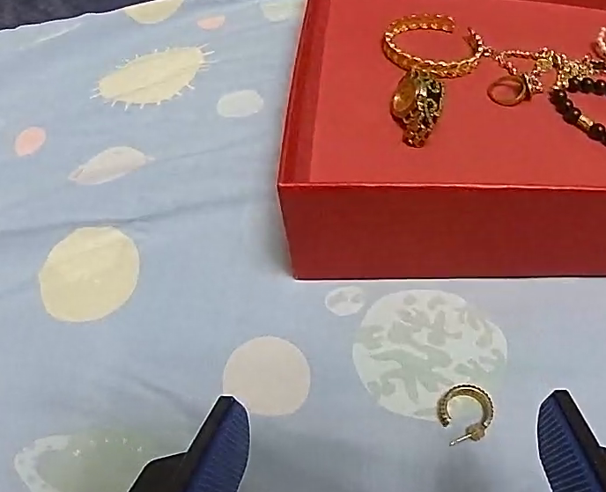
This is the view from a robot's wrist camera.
At what distance from the camera does the red tray at pixel (560, 228) appear? (in m) Answer in JSON.
=> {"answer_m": 0.169}
Figure out whether the surface at (460, 356) or the surface at (218, 254) is nearer the camera. Answer in JSON.
=> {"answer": "surface at (460, 356)"}
Estimate the camera's range to the surface at (323, 113). (in m) Answer in JSON.
=> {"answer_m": 0.262}
Which one's further back, the surface at (160, 416) or the surface at (168, 283)? Answer in JSON.
=> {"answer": "surface at (168, 283)"}
How far does the surface at (187, 443) lie from the point of view of this shot? (in m) Answer in JSON.
=> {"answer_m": 0.166}
Work out how far the surface at (593, 413) is from the camera's viewpoint. (in m) Answer in JSON.
=> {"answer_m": 0.158}
Find the real distance, not the image one, between the red tray at pixel (560, 228) and the surface at (160, 416). (in m) Answer in JSON.
=> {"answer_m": 0.149}
